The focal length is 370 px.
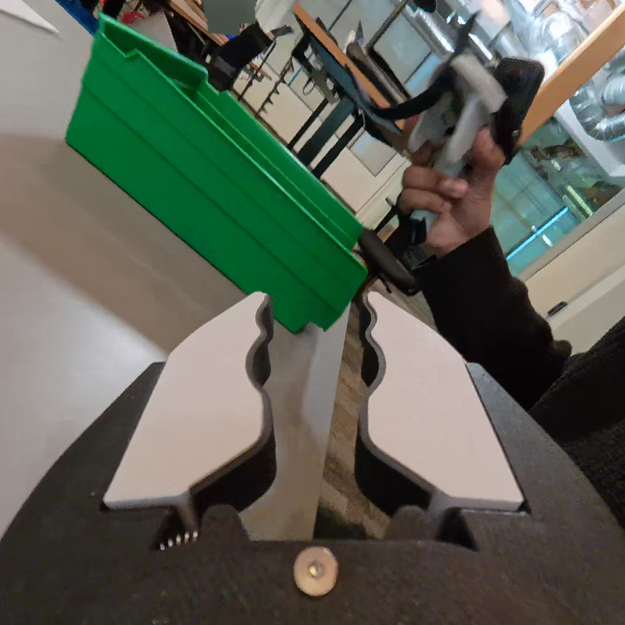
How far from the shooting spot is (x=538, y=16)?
3.542 metres

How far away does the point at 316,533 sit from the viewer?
95.1 cm

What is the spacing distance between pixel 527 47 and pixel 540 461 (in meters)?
5.143

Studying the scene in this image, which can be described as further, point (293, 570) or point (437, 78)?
point (437, 78)

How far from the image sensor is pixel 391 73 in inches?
60.18

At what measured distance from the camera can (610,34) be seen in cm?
222.3

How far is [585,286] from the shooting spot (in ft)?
9.453

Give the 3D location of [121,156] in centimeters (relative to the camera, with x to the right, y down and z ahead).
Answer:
(-16.2, -13.2, 32.1)

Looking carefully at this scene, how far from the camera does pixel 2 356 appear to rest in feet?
0.545

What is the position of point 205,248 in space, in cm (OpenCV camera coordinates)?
(-9.9, -5.9, 34.7)

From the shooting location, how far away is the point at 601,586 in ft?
0.164

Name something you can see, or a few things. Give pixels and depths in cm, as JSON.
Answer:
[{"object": "strap", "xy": [400, 110], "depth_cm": 29.1}, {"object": "green bin", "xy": [206, 176], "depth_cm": 31.4}, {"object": "grey table", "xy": [2, 309], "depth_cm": 18.2}, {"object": "dark sleeve", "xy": [491, 312], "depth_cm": 37.7}]

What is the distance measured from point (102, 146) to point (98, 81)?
0.048m

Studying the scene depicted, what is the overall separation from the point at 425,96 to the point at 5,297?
303 mm

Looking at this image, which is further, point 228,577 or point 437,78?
point 437,78

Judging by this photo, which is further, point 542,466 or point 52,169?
point 52,169

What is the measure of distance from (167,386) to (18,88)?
39.9 centimetres

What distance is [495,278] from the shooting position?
37.3 cm
